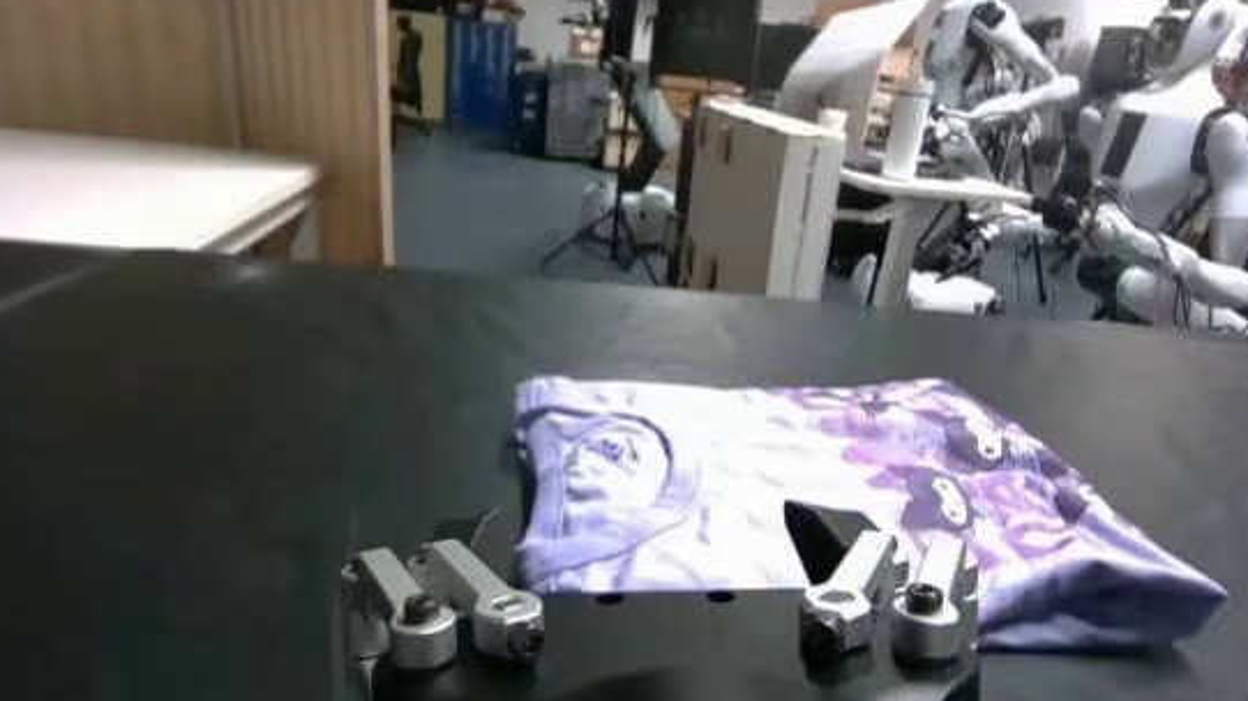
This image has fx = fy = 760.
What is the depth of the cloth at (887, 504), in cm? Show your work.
Actual size ~ 27.5 cm
Opposite edges: (530, 460), (1148, 537)
Size in pixels = sqrt((1148 - 530)**2 + (537 - 460)**2) = 623 px
Depth = focal length * actual size / size in pixels = 760 * 27.5 / 623 = 33.5 cm
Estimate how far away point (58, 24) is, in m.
1.288
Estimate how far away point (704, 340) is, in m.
0.600
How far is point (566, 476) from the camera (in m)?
0.338
